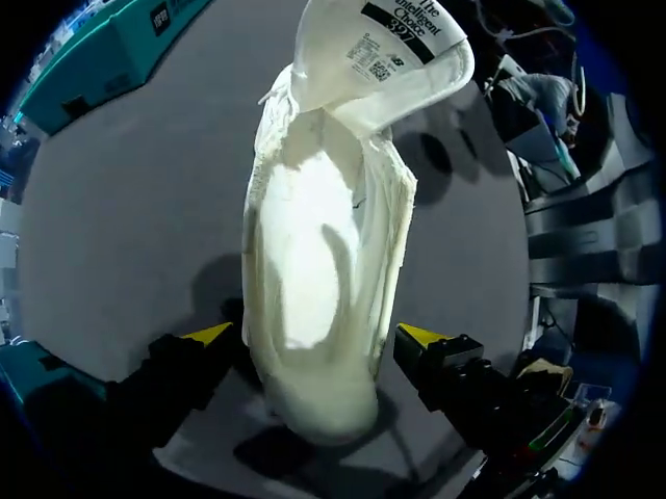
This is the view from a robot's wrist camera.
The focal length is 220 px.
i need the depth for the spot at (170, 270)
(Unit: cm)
16.0 cm
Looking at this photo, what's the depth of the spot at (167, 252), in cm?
16.1 cm
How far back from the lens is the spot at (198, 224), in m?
0.170 m
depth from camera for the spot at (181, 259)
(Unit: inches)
6.4 in
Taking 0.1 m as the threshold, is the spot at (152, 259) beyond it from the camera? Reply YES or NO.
YES
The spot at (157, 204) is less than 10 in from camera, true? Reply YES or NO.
YES
